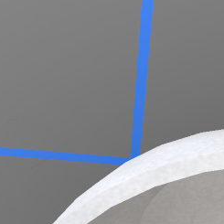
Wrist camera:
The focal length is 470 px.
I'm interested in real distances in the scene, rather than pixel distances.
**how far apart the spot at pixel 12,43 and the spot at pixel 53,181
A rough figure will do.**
3 centimeters

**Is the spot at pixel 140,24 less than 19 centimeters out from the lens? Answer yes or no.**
Yes

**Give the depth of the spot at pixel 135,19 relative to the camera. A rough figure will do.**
9 centimeters

